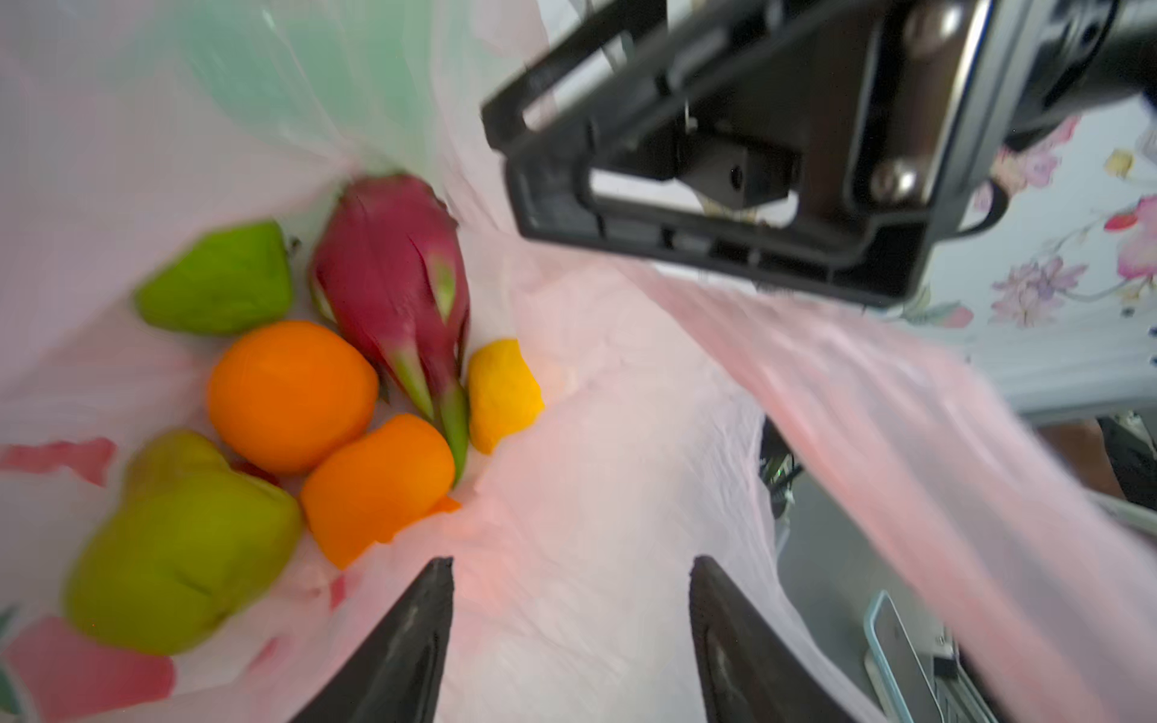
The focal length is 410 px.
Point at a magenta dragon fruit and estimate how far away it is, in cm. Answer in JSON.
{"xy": [387, 269], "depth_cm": 22.2}
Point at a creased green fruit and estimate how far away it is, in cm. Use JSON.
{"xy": [194, 546], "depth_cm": 15.5}
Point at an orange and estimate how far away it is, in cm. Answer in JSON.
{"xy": [291, 382], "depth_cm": 19.8}
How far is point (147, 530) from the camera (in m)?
0.151
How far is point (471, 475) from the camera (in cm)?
25.3
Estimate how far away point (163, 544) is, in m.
0.151
